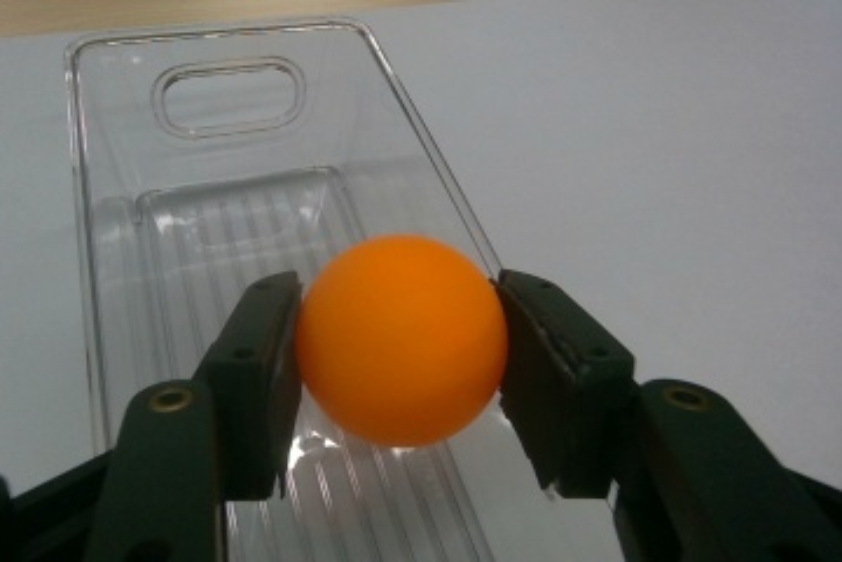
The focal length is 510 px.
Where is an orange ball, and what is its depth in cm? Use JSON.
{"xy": [401, 324], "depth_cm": 7.0}
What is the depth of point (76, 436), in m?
0.169
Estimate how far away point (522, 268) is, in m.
0.224
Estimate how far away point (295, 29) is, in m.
0.175
